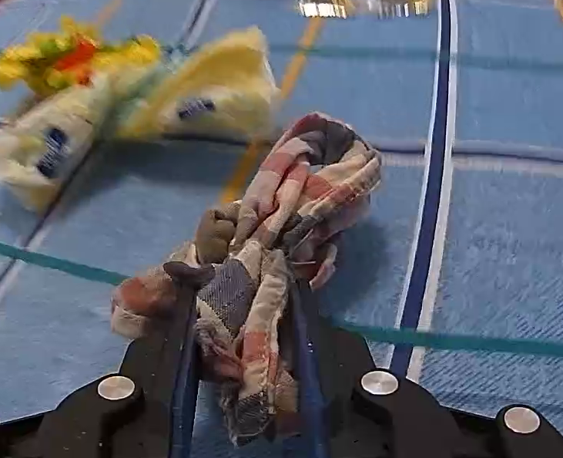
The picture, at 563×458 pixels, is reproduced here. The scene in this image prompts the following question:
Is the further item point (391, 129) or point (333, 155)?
point (391, 129)

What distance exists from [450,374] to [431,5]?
0.750 feet

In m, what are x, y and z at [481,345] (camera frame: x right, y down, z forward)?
(0.061, 0.036, 0.133)

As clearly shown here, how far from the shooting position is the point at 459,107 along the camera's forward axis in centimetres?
20.3

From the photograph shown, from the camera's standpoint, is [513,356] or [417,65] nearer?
[513,356]

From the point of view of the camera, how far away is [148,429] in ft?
0.23

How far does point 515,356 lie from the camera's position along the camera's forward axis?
0.13 m

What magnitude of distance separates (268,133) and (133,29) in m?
0.16

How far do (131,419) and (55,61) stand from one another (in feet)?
0.77

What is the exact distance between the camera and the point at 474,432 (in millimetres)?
73

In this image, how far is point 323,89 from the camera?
0.23 metres

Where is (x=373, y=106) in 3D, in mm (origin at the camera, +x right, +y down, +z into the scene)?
(43, -56, 213)

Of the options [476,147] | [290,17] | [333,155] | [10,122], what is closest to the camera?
[333,155]

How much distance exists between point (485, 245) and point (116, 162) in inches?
6.54

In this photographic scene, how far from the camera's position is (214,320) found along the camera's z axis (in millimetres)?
106

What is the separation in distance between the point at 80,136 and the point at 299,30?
0.15 meters

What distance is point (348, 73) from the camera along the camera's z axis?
0.23 m

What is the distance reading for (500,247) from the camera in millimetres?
154

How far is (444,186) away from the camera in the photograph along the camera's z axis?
0.18m

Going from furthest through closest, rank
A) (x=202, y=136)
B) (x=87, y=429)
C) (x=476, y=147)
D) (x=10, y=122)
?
(x=10, y=122) → (x=202, y=136) → (x=476, y=147) → (x=87, y=429)

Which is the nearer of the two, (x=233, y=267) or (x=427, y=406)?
(x=427, y=406)

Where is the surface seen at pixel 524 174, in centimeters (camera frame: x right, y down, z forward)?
(9.8, -1.9, 17.2)

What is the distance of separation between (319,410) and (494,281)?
0.10 metres
